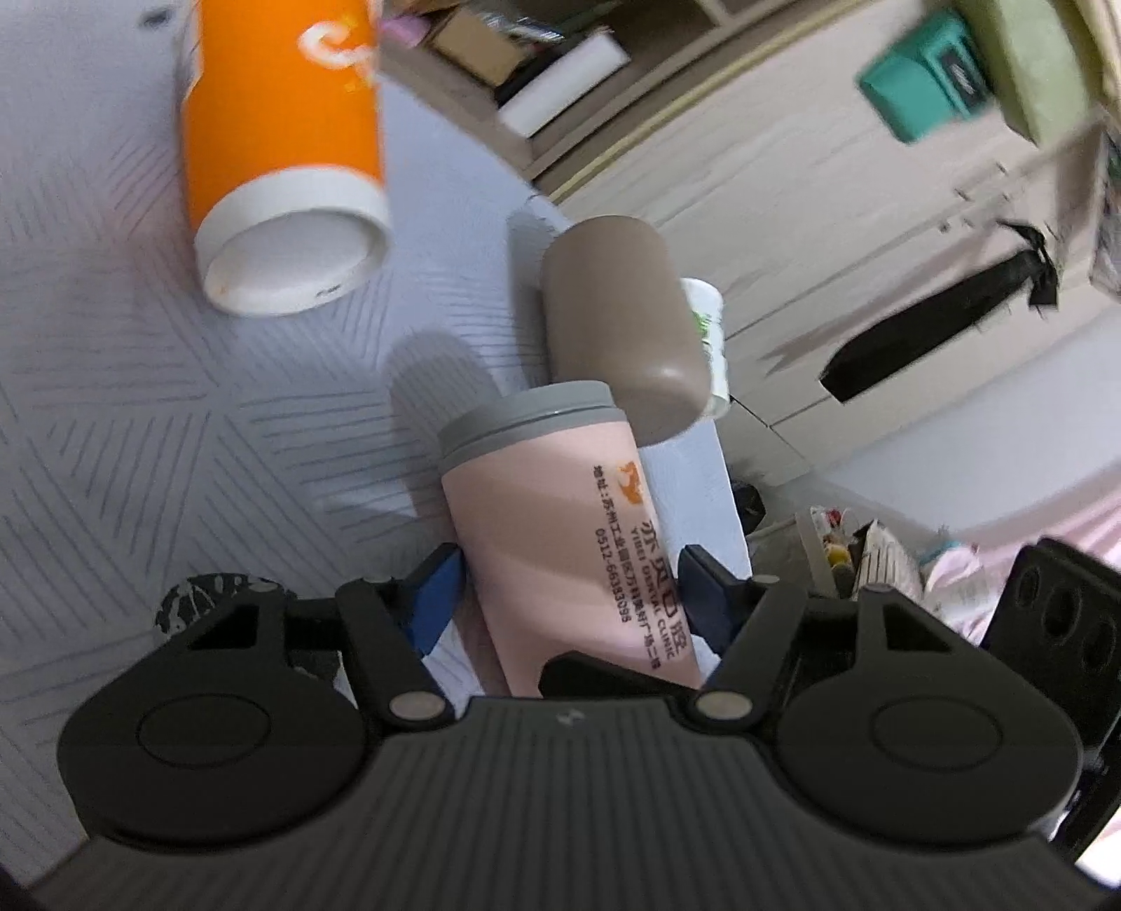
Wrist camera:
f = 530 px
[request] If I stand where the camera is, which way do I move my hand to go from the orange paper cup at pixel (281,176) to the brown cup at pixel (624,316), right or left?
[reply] Right
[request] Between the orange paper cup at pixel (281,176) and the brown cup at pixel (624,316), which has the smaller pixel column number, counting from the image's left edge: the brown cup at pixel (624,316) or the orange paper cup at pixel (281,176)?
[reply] The orange paper cup
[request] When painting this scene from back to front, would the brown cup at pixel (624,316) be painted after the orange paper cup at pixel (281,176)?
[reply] No
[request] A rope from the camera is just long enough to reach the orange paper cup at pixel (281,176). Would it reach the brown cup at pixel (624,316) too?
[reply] No
